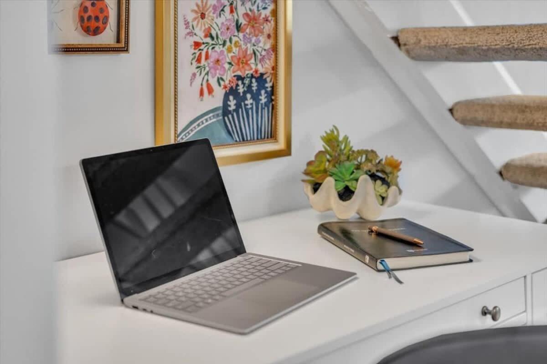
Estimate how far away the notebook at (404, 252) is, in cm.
116.8
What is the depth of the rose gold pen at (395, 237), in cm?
122.8
